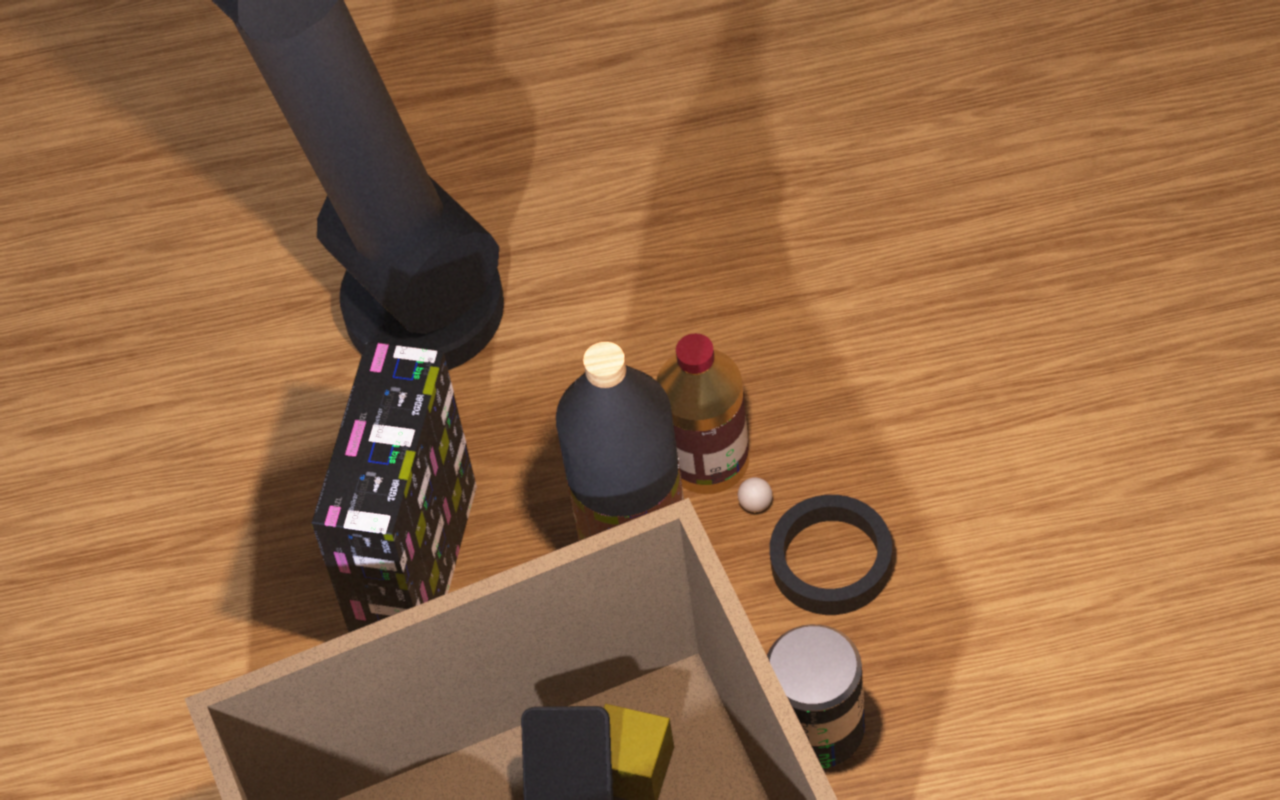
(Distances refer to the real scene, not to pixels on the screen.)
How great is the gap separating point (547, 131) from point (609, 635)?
0.57 metres

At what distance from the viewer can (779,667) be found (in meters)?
2.43

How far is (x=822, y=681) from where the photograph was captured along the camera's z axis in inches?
95.33

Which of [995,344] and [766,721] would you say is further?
[995,344]

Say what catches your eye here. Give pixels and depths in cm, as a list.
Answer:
- bottle (706,415): 254.5 cm
- can (822,688): 241.8 cm

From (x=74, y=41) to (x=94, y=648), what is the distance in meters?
0.64

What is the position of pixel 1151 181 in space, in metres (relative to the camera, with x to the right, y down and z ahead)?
(0.444, -0.190, 2.775)

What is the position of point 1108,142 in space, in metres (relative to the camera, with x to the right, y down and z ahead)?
(0.410, -0.226, 2.801)

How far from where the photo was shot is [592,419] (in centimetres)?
237.9

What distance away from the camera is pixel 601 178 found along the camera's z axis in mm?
2825

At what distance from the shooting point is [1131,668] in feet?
8.29

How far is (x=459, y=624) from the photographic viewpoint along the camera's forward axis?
2.38 metres

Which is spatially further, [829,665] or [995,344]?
[995,344]

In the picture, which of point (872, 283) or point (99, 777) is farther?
point (872, 283)

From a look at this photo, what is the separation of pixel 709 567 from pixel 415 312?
1.387ft

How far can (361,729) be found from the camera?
8.025 feet

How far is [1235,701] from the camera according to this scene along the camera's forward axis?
2505 mm

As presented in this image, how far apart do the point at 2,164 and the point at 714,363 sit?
2.456 ft
